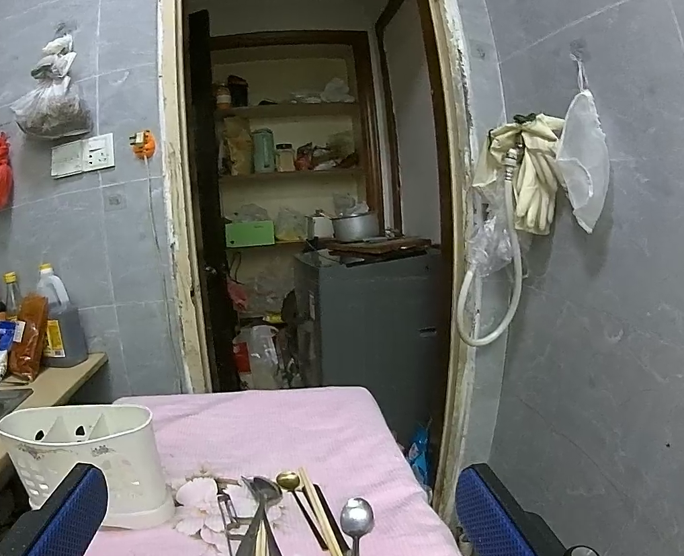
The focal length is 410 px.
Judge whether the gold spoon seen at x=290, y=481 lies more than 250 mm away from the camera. Yep
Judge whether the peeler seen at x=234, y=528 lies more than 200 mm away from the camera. Yep
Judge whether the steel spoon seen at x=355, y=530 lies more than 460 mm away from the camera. Nope
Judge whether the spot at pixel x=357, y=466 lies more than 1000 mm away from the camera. Nope
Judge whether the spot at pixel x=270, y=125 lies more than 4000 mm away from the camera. Nope
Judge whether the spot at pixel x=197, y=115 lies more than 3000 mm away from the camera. Nope
